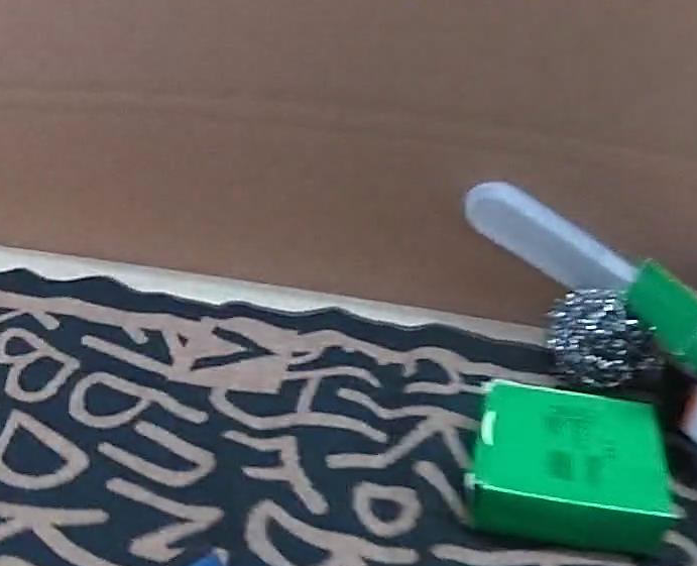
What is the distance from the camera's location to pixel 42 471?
0.240 meters

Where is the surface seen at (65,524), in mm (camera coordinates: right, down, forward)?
(-94, 74, 220)

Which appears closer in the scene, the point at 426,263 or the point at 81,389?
the point at 81,389

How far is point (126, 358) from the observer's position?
30.4cm

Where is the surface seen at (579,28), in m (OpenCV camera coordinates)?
(0.094, -0.110, 0.293)

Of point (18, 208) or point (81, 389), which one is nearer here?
point (81, 389)

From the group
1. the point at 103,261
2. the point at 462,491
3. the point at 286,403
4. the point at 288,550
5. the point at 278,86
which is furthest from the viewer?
the point at 103,261

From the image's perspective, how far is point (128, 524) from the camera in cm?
22.1

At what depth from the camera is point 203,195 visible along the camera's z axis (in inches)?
14.29

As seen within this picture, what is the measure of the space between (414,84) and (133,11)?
138 millimetres

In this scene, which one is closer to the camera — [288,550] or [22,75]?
[288,550]

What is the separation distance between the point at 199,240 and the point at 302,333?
84mm

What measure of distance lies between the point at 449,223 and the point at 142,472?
0.589ft

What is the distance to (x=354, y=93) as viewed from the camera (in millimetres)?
326

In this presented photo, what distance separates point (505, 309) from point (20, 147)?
27.0 centimetres

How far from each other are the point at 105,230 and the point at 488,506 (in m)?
0.256

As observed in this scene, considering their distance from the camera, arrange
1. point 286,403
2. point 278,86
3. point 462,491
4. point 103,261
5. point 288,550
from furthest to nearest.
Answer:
point 103,261 > point 278,86 > point 286,403 > point 462,491 > point 288,550

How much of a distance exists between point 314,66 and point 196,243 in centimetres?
11.0

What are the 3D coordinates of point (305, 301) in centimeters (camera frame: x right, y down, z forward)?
(-2.1, 0.8, 35.8)

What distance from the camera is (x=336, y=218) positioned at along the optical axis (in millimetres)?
355

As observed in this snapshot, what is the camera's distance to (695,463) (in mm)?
259

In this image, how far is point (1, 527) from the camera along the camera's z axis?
0.705 ft

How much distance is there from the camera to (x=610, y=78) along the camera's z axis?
299mm
